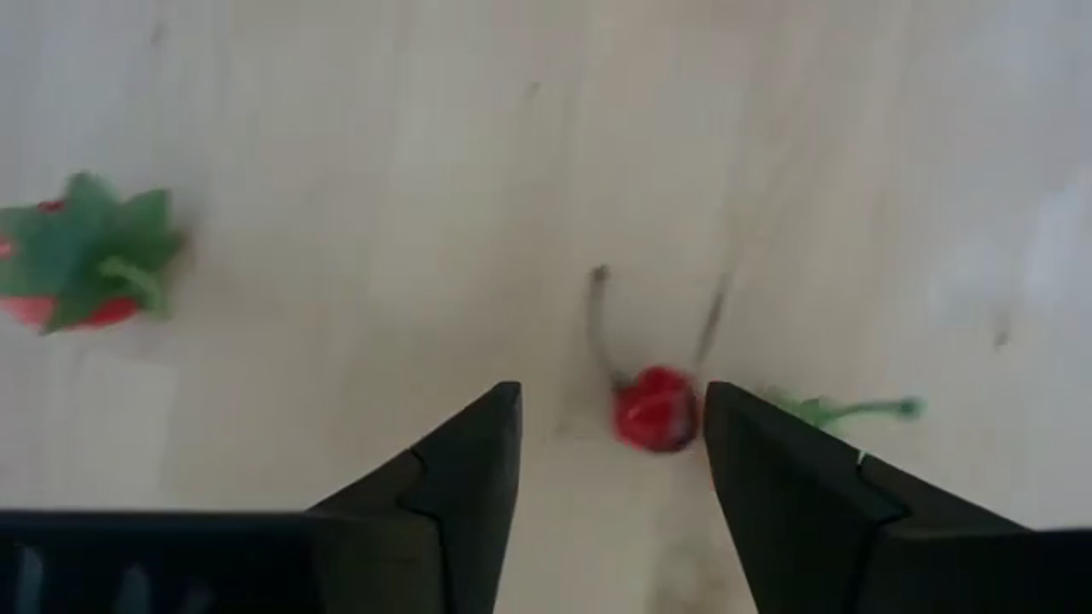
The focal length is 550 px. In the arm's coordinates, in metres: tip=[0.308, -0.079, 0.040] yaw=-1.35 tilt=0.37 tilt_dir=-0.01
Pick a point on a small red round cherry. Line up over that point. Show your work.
Small red round cherry: at (657, 410)
Where the gripper would land: (569, 379)
Offset right in the picture ≈ 0.023 m
Offset up in the picture ≈ -0.007 m
Picture right, in the arm's axes = (cos(yaw), sin(yaw)) = (cos(-1.35), sin(-1.35)) = (0.219, -0.976)
Picture up, in the arm's axes = (-sin(yaw), cos(yaw)) = (0.976, 0.219)
Move = offset right * picture right + offset up * picture up = 0.023 * (0.219, -0.976) + (-0.007) * (0.976, 0.219) = (-0.002, -0.024) m
Goal = tip + move = (0.308, -0.079) + (-0.002, -0.024) = (0.306, -0.103) m
Length of the move = sqrt((-0.002)^2 + (-0.024)^2) = 0.024 m
Lined up already (within 0.02 m)? 0.024 >= 0.02, so no
